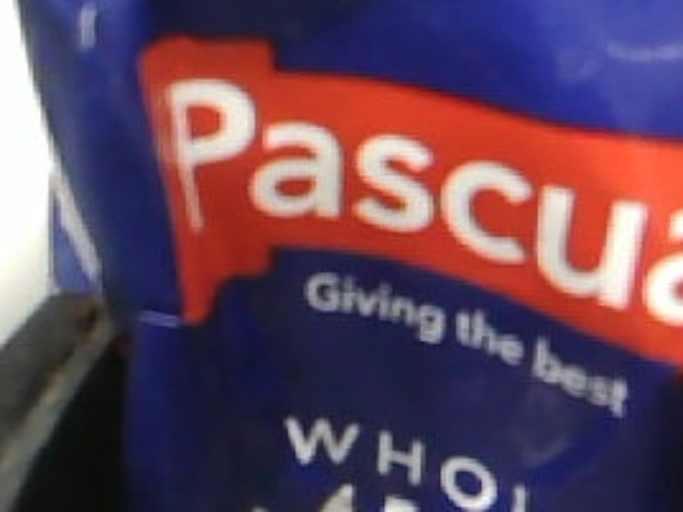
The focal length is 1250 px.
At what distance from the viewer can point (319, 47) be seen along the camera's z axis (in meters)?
0.079

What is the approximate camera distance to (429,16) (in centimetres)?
7.7

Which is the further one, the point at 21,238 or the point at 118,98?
the point at 21,238

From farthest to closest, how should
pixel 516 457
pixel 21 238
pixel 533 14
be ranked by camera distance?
1. pixel 21 238
2. pixel 516 457
3. pixel 533 14

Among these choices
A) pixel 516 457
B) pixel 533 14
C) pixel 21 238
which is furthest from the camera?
pixel 21 238

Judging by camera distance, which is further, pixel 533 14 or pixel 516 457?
pixel 516 457

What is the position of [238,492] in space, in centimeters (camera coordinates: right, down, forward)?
(-0.8, 1.8, 10.2)

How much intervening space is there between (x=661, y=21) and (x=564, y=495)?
3.9 cm

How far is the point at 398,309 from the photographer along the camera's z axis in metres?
0.091

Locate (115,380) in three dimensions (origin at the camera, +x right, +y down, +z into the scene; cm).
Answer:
(-1.8, 1.0, 10.3)

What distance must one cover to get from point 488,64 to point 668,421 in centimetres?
3.3

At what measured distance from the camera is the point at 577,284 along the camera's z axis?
0.087 meters

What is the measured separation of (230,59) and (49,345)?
0.103 ft

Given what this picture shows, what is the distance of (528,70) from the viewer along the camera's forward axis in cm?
7.7

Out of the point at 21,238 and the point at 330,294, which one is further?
the point at 21,238

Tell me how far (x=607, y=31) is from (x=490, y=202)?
14mm

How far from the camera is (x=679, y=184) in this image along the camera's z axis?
0.081 meters

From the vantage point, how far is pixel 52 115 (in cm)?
8.6

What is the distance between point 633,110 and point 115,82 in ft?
0.109

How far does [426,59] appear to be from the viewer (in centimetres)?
7.8

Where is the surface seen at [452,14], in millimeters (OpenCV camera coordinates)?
(7, -15, 76)

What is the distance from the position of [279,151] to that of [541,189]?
1.8 cm

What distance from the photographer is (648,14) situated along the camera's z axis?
0.076 m
